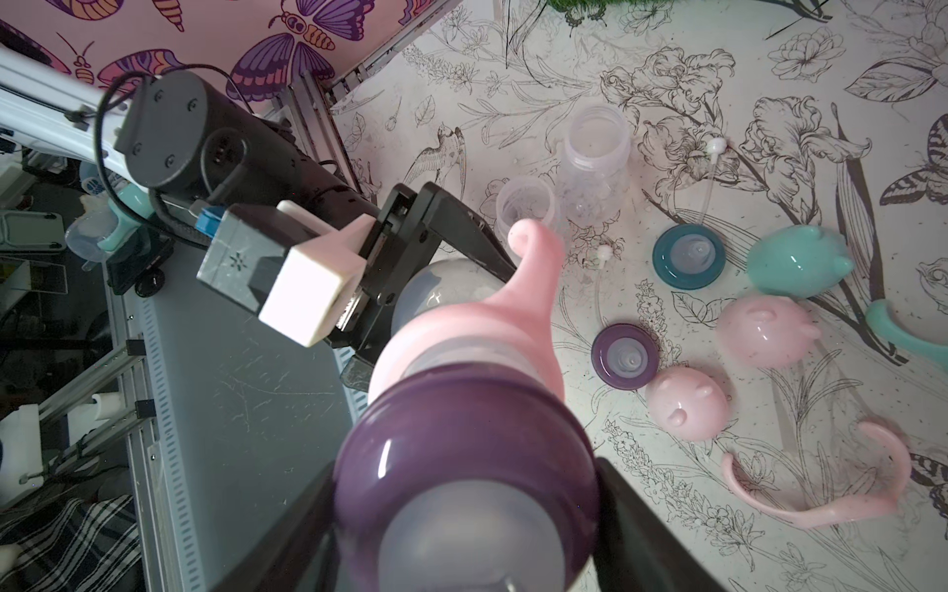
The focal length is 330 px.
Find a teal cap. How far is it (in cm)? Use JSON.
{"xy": [795, 261], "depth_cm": 30.9}
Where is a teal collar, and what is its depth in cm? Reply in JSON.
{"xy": [688, 256], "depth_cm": 34.5}
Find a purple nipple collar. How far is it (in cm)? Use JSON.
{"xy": [461, 425], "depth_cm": 7.0}
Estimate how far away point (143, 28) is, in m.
0.461
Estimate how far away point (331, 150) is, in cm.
56.1
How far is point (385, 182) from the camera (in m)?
0.519
